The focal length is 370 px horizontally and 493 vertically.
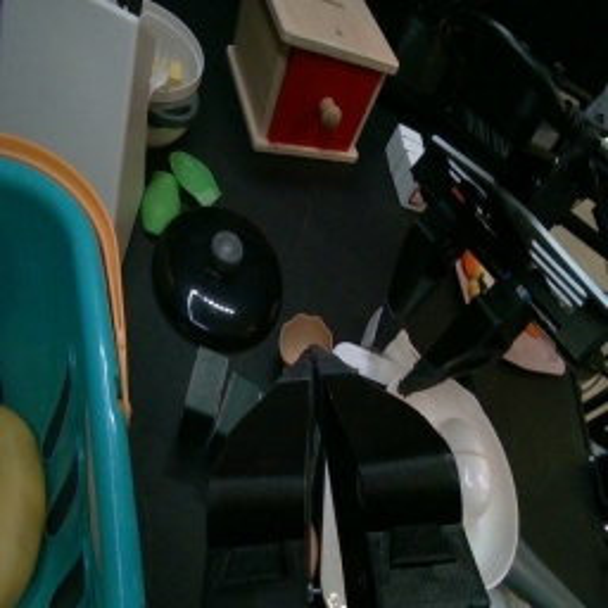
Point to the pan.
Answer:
[502,504]

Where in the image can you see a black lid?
[219, 274]

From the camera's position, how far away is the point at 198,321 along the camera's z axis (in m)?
0.298
